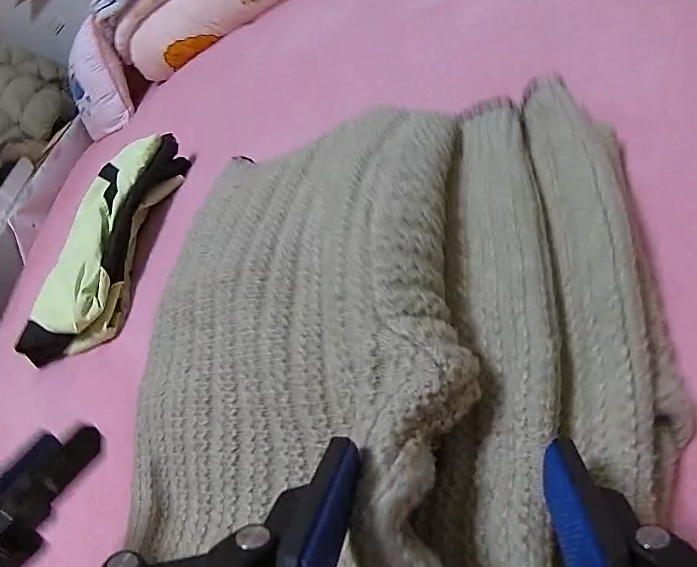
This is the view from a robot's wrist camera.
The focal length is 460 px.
Can you estimate how far the spot at pixel (157, 85) is from the spot at pixel (220, 279)? Use mm.
1342 millimetres.
How far apart are the spot at pixel (95, 392) and the spot at pixel (389, 201) in real space, point to point? Use mm.
383 millimetres.
what is distance of the spot at pixel (95, 392) to the camera
Use mm.
414 millimetres.
What's the camera depth reading for the spot at pixel (157, 85)? Use mm.
1280 millimetres.
